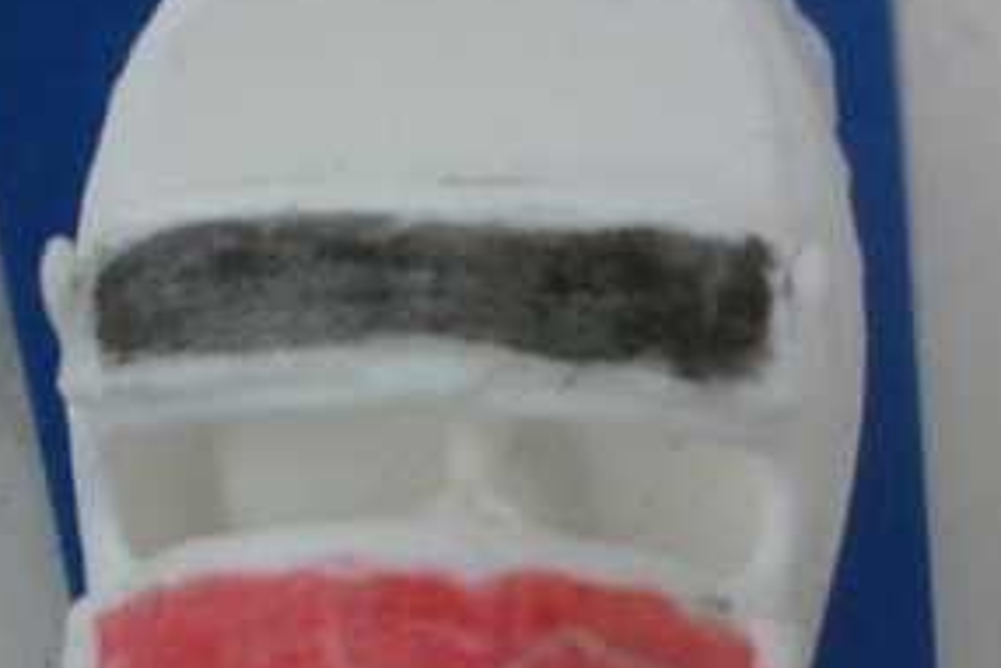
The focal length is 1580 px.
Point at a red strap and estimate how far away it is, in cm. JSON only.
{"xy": [425, 659], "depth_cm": 8.9}
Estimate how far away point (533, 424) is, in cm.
9.5
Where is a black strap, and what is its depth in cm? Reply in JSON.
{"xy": [435, 295], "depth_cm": 9.4}
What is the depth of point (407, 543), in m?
0.091
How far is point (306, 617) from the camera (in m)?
0.091
